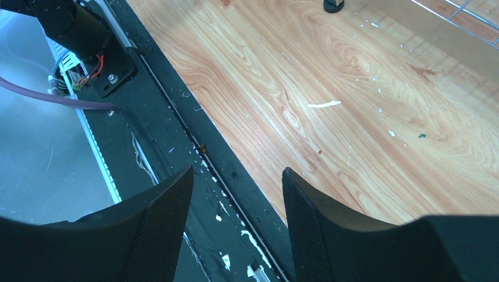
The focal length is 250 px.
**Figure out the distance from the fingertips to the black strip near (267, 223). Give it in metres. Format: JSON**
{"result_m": 0.131}

